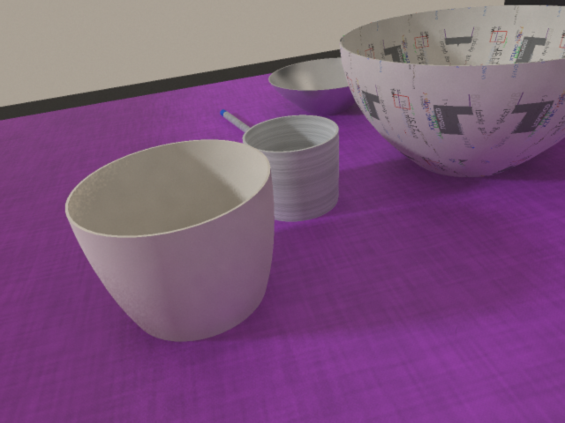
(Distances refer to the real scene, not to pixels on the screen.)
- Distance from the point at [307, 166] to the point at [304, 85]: 314 mm
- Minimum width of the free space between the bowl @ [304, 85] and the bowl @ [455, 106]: 43 mm
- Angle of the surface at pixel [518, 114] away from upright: 20°
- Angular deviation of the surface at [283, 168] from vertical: 2°
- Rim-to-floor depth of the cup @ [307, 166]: 60 mm
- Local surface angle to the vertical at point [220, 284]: 9°
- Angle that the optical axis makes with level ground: 31°
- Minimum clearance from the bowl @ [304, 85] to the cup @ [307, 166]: 127 mm
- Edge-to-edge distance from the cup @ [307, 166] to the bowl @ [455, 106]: 29 mm
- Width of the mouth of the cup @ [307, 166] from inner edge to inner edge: 74 mm
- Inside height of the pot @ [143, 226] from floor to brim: 82 mm
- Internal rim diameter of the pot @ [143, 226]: 114 mm
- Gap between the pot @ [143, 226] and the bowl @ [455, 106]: 115 mm
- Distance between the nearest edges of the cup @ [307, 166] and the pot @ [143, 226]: 34 mm
